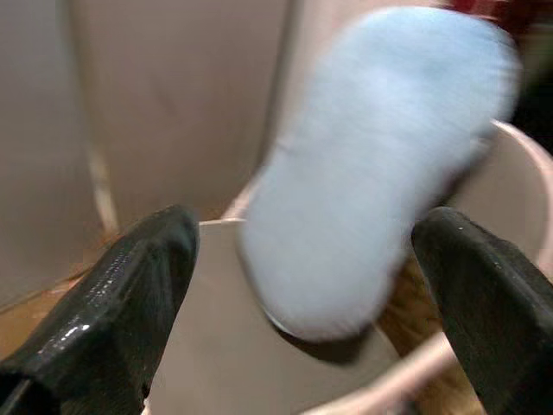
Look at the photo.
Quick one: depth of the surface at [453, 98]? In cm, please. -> ~37.5 centimeters
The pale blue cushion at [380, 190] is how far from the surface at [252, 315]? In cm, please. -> ~26.8 centimeters
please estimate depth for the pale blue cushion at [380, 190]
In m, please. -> ~0.415 meters
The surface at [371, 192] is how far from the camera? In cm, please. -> ~42.1 centimeters
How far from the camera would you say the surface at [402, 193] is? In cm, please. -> ~39.9 centimeters
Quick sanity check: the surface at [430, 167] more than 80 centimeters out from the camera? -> no
